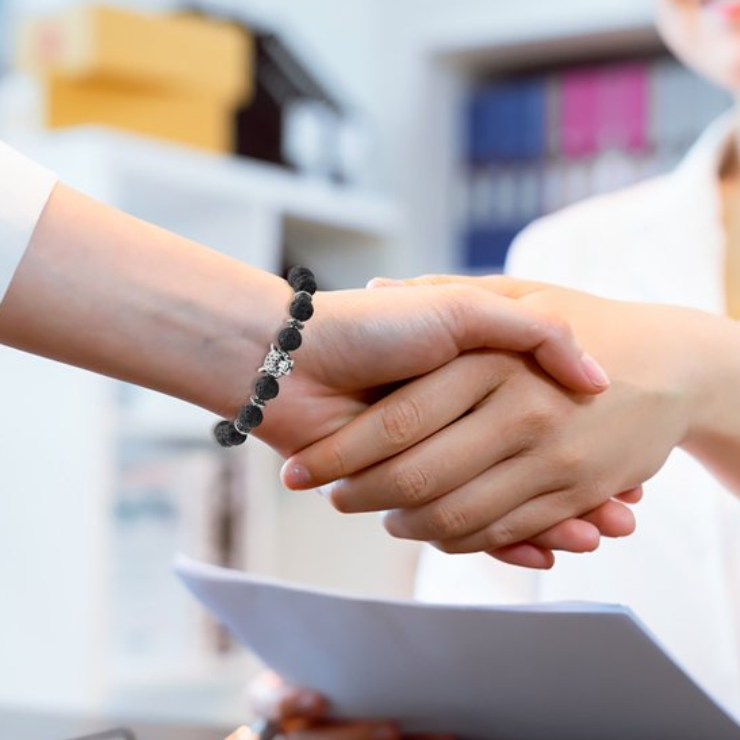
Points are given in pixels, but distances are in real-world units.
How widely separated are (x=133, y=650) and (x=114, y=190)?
76cm

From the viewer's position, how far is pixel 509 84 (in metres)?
2.92

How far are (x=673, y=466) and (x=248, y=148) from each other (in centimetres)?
146

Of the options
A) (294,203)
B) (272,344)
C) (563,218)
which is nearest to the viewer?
(272,344)

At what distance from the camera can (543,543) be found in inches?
32.7

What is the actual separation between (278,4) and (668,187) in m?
1.70

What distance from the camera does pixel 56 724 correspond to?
1023 millimetres

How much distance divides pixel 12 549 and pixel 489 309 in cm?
148

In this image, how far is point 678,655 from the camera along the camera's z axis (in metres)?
1.15

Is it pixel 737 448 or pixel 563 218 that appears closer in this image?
pixel 737 448

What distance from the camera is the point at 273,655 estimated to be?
0.86m

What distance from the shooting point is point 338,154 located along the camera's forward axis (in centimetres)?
266

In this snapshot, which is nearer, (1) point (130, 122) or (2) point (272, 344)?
(2) point (272, 344)

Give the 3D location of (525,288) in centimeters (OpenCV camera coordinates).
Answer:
(10, -5, 84)

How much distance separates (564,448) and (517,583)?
44cm

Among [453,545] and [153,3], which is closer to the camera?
[453,545]

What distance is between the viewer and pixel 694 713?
0.69 m

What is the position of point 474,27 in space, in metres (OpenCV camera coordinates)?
(0.21, -0.70, 2.78)

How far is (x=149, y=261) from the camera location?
0.73 meters

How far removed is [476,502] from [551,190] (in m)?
2.02

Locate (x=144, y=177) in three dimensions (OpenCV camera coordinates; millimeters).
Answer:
(-357, -303, 2143)

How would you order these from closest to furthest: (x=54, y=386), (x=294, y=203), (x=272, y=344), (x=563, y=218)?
(x=272, y=344)
(x=563, y=218)
(x=54, y=386)
(x=294, y=203)

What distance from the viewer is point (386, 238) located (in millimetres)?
2720
